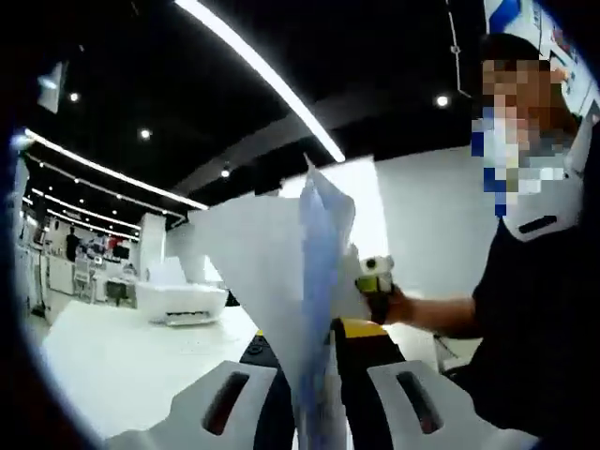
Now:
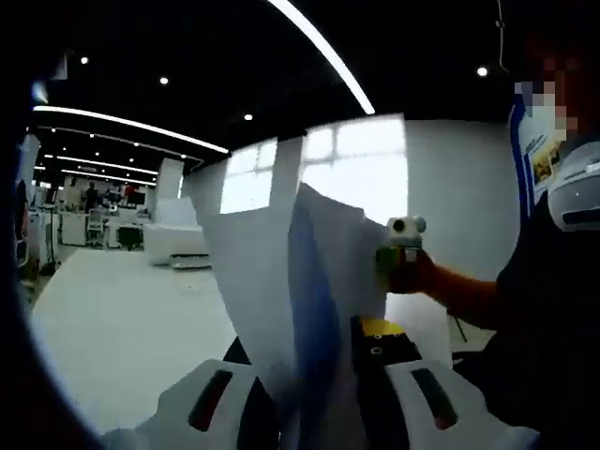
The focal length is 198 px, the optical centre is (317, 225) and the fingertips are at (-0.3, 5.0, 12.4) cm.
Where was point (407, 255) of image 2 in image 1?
[381, 285]
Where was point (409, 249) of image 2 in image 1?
[383, 280]
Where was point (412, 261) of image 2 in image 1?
[387, 291]
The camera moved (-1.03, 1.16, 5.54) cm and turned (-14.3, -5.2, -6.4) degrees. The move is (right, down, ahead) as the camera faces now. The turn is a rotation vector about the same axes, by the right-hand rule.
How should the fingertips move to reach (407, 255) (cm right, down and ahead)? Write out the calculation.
In image 1: (381, 285)
Lens distortion: too large to triangulate
Estimated depth ≈ 31.0 cm
Right of the camera ≈ 15.3 cm
Down from the camera ≈ 5.1 cm
Offset = (right, down, depth) - fingertips = (15.3, 5.1, 31.0) - (-0.3, 5.0, 12.4) = (15.6, 0.1, 18.6) cm
Is that point where the fingertips would close? no
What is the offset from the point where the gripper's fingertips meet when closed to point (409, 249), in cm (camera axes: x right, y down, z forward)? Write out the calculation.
In image 1: (383, 280)
Lens distortion: too large to triangulate
Estimated depth ≈ 32.4 cm
Right of the camera ≈ 16.3 cm
Down from the camera ≈ 4.4 cm
Offset = (right, down, depth) - fingertips = (16.3, 4.4, 32.4) - (-0.3, 5.0, 12.4) = (16.6, -0.6, 20.0) cm
Is that point where the fingertips would close? no
